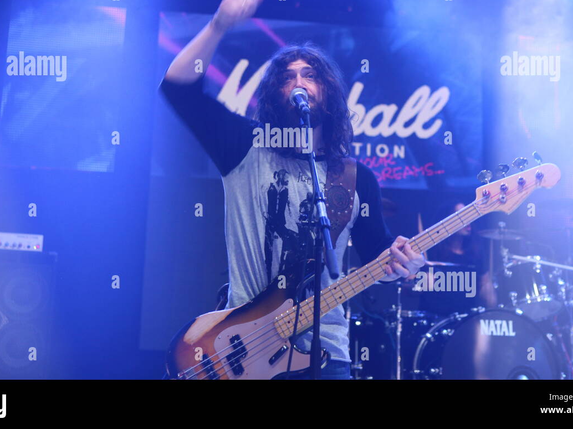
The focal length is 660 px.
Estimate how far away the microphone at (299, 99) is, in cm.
326.8
